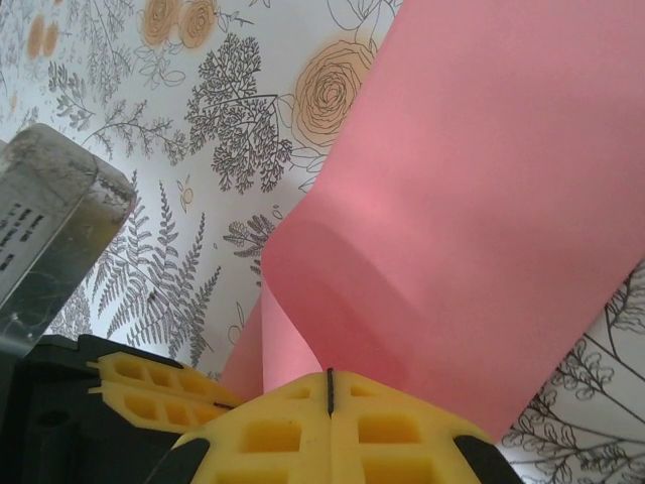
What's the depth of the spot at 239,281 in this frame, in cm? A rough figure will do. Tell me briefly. 17cm, roughly.
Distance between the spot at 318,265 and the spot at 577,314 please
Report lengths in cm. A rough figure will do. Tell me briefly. Just about 8cm.
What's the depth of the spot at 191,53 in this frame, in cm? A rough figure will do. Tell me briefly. It's about 20cm away.
